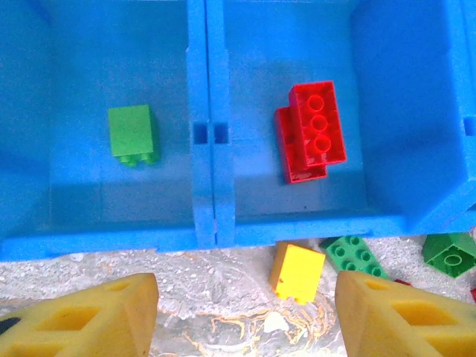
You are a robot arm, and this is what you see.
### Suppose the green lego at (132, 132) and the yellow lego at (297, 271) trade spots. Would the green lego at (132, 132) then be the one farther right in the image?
Yes

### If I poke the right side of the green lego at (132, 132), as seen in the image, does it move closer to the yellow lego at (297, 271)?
No

